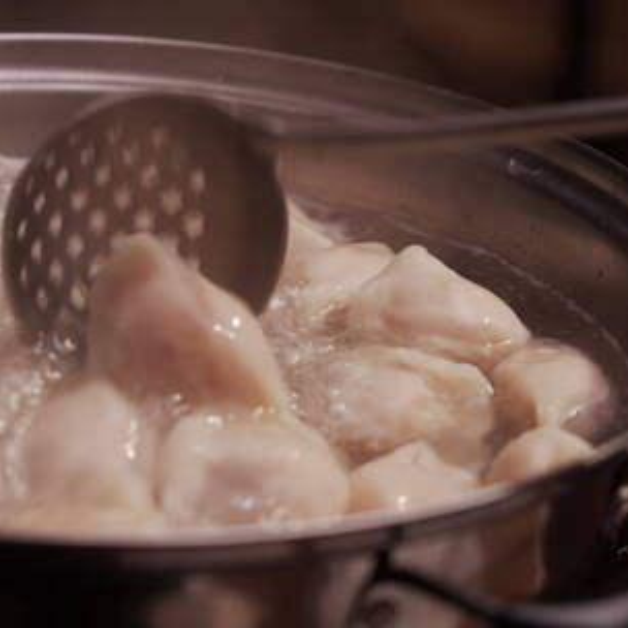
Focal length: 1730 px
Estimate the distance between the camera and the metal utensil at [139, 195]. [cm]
The metal utensil at [139, 195] sits about 59.4cm away.

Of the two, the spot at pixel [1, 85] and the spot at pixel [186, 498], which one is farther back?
The spot at pixel [1, 85] is the farther one.

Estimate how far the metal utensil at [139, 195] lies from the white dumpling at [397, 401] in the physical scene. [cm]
It comes to 11.3cm.

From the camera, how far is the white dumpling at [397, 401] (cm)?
Around 57.1cm.

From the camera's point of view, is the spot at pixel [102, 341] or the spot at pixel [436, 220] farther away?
The spot at pixel [436, 220] is deeper.

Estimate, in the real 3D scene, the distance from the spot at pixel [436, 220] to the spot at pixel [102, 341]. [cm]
About 19.1cm.

